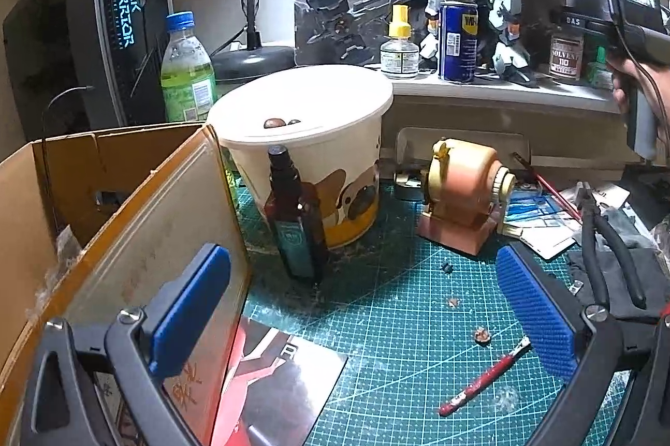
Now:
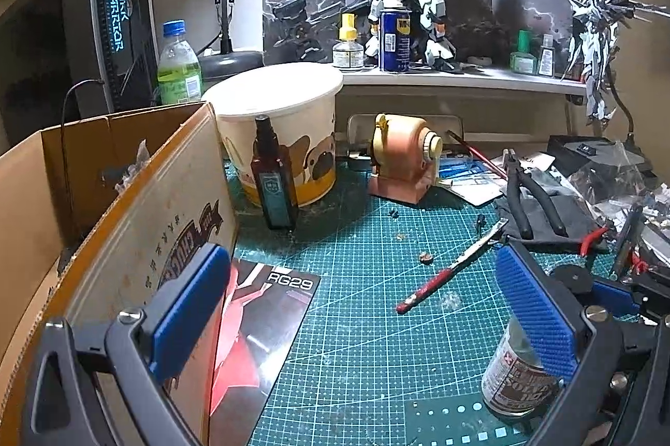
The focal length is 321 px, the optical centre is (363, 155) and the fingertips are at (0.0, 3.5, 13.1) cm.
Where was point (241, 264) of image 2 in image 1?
[251, 326]
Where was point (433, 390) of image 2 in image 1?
out of view
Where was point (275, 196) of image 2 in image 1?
[295, 248]
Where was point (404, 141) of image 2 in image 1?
[468, 178]
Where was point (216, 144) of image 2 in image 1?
[218, 174]
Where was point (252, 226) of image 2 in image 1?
[270, 269]
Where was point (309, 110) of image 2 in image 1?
[347, 136]
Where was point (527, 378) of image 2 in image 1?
out of view
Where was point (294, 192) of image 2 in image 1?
[323, 236]
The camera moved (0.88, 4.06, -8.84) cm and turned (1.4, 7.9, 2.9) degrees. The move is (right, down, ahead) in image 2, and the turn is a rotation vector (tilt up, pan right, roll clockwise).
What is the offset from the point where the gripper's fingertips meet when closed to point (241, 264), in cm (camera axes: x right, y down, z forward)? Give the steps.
Match in image 1: (251, 326)
Lens distortion: too large to triangulate
Estimated depth ≈ 29.5 cm
Right of the camera ≈ -12.4 cm
Down from the camera ≈ 11.0 cm
From the fingertips = (right, down, depth) - fingertips = (-12.4, 11.0, 29.5) - (0.0, 3.5, 13.1) = (-12.4, 7.5, 16.4) cm
Between the fingers? no
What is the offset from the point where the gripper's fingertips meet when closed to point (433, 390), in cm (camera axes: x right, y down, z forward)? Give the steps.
Match in image 1: out of view, so can't triangulate
Estimated depth ≈ 17.7 cm
Right of the camera ≈ 4.9 cm
Down from the camera ≈ 16.5 cm
From the fingertips = (right, down, depth) - fingertips = (4.9, 16.5, 17.7) - (0.0, 3.5, 13.1) = (4.9, 13.0, 4.6) cm
Between the fingers? no
